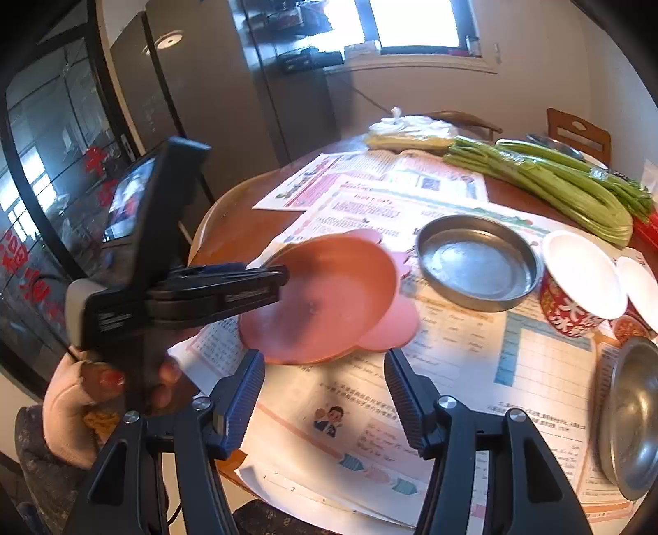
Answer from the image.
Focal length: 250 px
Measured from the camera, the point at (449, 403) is 7.3 centimetres away.
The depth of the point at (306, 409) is 17.2 centimetres.
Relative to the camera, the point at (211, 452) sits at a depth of 6.0 centimetres.
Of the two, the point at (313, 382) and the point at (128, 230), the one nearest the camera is the point at (128, 230).
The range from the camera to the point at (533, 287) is 17.1 centimetres.
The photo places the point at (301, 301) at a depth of 22.9 centimetres.
